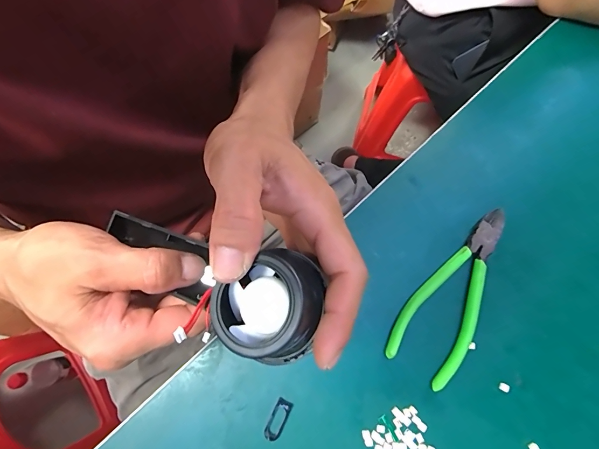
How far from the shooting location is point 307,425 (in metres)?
0.25

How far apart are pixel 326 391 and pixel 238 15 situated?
0.917 ft

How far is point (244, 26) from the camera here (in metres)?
0.24

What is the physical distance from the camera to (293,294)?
153 millimetres

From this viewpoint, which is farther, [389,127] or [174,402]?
[389,127]

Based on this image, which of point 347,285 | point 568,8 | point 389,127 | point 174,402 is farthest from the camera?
point 389,127

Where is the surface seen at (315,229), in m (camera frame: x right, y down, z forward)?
(0.008, 0.002, 0.172)

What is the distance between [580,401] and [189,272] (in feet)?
1.01

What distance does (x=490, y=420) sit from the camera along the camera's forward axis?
0.25 metres

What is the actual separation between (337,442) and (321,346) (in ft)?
0.45

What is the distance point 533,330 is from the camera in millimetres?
269

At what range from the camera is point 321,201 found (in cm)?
17.3

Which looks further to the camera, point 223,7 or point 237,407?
point 237,407

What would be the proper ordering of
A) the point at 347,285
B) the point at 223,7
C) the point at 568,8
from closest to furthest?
the point at 347,285 < the point at 223,7 < the point at 568,8

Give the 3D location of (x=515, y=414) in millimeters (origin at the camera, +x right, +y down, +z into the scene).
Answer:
(164, 144, 253)

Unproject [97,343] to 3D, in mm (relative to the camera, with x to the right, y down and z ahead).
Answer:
(-102, 60, 169)

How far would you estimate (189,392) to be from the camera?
0.25 m

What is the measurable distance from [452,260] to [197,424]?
23.7 centimetres

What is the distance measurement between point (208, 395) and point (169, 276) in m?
0.12

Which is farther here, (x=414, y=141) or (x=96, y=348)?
(x=414, y=141)

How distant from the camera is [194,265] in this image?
0.20 meters

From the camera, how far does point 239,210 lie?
0.508 feet

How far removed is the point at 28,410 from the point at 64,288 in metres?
0.94
